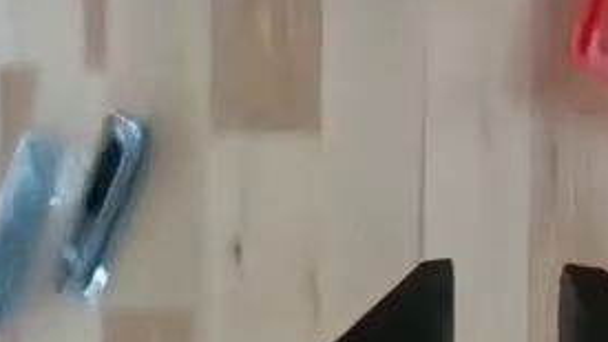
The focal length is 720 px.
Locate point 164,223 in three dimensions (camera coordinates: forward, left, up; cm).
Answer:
(31.3, 5.6, -2.2)

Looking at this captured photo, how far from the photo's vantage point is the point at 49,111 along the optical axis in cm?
32.0

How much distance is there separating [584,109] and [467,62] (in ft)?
0.172

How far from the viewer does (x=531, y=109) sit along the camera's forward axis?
28.6cm

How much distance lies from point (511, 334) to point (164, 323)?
0.473ft

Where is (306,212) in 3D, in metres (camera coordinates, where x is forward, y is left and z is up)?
(0.303, -0.002, -0.017)

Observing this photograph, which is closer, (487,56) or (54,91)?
(487,56)

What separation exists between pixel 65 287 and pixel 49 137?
62mm

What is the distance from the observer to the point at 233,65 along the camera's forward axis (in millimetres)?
307

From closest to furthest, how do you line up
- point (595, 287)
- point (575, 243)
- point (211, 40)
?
point (595, 287) < point (575, 243) < point (211, 40)

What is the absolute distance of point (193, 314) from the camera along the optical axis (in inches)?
12.24

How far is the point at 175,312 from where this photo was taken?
0.312 meters

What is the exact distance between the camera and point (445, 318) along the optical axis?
87 millimetres

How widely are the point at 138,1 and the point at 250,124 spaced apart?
69 millimetres

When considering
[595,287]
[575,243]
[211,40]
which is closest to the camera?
[595,287]

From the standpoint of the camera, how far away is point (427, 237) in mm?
294

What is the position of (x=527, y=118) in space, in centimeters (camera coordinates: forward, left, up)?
(28.6, -9.2, 2.2)

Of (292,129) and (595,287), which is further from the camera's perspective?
(292,129)

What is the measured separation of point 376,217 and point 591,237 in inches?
3.53

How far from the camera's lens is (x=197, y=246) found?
0.310 meters

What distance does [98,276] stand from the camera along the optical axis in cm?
31.5
